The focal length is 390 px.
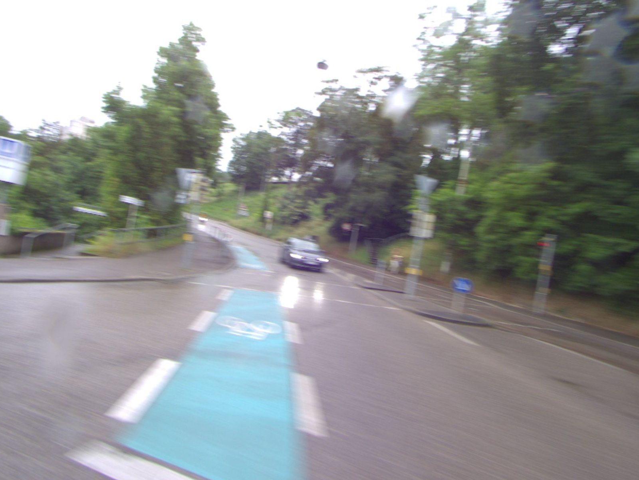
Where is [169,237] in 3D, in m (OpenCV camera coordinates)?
(-7.36, -0.11, 18.97)

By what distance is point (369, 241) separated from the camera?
38.6 metres

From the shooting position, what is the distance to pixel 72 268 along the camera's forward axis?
9.73 meters

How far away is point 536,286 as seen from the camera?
1965cm

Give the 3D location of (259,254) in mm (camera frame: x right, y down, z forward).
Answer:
(-3758, 861, 24357)

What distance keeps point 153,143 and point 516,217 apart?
16.6m

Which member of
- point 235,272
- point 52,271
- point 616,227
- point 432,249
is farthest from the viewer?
point 432,249

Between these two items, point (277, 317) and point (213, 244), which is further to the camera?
point (213, 244)

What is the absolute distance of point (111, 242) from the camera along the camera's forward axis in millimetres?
13664

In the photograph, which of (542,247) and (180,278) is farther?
(542,247)

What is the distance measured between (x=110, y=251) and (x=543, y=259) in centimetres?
1712

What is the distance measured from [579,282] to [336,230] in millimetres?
23813

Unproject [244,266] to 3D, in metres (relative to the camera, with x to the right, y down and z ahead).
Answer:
(-3.28, 1.10, 17.03)

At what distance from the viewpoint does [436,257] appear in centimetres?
2808

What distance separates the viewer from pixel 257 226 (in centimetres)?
5706

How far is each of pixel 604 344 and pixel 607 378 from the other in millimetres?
6521

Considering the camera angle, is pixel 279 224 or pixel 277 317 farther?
pixel 279 224

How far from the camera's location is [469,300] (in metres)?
19.4

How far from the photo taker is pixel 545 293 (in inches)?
662

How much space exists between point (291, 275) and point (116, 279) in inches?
310

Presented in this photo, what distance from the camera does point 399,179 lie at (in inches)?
1438

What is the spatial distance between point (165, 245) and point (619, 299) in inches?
747

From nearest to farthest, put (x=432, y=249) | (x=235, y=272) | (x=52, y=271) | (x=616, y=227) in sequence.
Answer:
(x=52, y=271) < (x=235, y=272) < (x=616, y=227) < (x=432, y=249)
